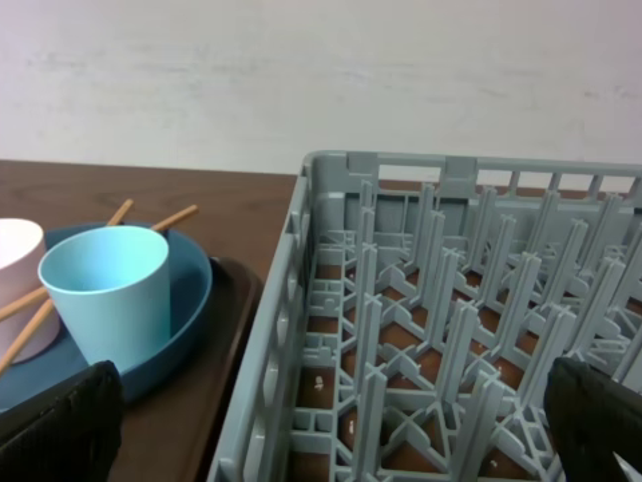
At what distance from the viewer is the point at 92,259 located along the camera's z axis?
0.978 ft

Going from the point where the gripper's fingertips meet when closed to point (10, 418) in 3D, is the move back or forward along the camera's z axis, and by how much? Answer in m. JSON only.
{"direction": "back", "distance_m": 0.027}

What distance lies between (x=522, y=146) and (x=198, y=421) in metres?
0.509

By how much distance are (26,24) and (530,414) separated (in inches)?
27.20

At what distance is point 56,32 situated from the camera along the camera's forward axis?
0.547 m

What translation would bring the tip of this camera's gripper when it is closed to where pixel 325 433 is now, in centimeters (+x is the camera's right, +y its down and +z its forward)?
(0.2, 7.7, 15.7)

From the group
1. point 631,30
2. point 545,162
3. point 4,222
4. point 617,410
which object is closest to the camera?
point 617,410

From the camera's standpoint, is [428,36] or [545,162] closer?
[545,162]

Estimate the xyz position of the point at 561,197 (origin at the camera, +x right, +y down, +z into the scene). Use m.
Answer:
(0.234, -0.042, 0.418)

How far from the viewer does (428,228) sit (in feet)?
1.334

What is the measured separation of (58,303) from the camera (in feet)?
0.825

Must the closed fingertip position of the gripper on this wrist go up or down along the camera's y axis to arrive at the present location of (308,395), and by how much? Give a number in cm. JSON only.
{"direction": "down", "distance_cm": 6.9}

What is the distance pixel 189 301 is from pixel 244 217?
0.181 meters

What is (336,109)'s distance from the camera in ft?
1.856

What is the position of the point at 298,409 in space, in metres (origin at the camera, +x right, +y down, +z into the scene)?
(-0.014, 0.103, 0.266)

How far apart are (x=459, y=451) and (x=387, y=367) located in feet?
0.252

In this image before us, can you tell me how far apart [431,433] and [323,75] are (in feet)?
1.432

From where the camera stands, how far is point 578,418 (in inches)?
3.28

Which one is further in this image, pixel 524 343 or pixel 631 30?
pixel 631 30

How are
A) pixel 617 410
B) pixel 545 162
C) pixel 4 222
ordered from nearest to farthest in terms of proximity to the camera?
pixel 617 410 < pixel 4 222 < pixel 545 162

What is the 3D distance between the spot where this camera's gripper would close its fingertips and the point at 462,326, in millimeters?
171

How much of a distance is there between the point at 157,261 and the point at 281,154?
346mm

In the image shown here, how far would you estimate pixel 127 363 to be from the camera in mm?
285

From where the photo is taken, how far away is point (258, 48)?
536 mm

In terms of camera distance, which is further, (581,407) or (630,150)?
(630,150)

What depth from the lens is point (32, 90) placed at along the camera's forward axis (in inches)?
23.25

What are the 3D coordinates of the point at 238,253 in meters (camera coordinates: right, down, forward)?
(-0.084, 0.013, 0.443)
